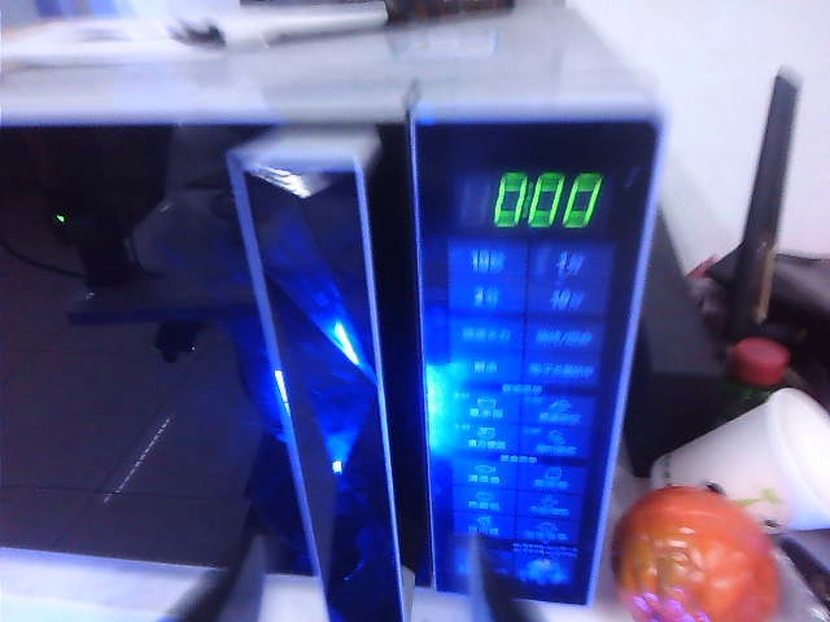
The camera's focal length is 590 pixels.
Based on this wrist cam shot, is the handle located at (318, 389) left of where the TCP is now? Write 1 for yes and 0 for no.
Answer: 1
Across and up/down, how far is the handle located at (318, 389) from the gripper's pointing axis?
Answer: 2.9 centimeters left, 5.0 centimeters down
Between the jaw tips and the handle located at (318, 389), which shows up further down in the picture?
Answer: the jaw tips
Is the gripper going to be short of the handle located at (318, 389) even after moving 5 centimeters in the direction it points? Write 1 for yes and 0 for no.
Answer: 1
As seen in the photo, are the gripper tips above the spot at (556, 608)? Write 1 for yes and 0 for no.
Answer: 1
